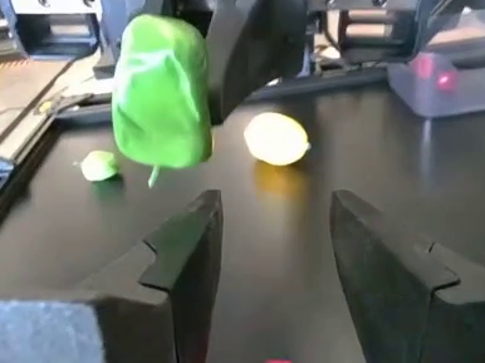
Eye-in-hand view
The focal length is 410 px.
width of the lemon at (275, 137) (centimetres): 6.6
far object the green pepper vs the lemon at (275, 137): lemon
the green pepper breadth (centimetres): 2.2
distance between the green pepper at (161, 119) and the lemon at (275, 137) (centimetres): 32.5
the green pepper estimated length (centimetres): 3.7
